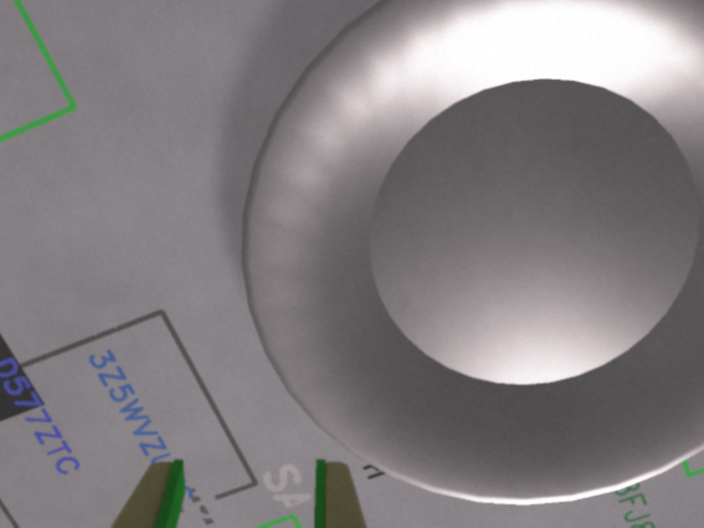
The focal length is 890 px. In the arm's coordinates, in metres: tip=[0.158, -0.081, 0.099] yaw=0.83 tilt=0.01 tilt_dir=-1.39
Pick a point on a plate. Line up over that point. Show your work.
Plate: at (544, 223)
Spot straight below the gripper: (306, 105)
Gap right in the image: about 0.086 m
Gap up in the image: about -0.045 m
Image right, in the arm's axes = (cos(yaw), sin(yaw)) = (cos(0.83), sin(0.83)) = (0.675, 0.738)
Image up, in the arm's axes = (-sin(yaw), cos(yaw)) = (-0.738, 0.675)
Move = gap right * image right + gap up * image up = 0.086 * (0.675, 0.738) + (-0.045) * (-0.738, 0.675) = (0.091, 0.033) m
New position = tip + move = (0.158, -0.081) + (0.091, 0.033) = (0.249, -0.048) m
Length of the move = sqrt(0.091^2 + 0.033^2) = 0.097 m
Lined up already (within 0.02 m)? 0.097 >= 0.02, so no
